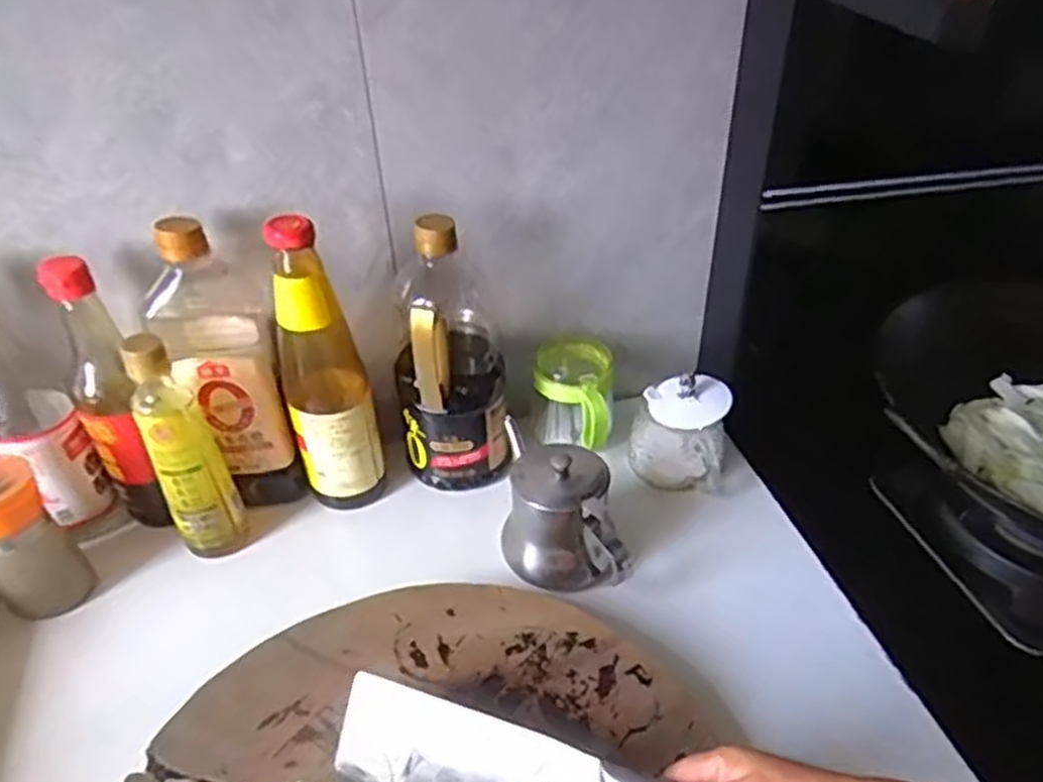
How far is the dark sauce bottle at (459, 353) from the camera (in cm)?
72.8
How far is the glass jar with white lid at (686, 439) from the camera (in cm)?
78.4
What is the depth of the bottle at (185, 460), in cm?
64.0
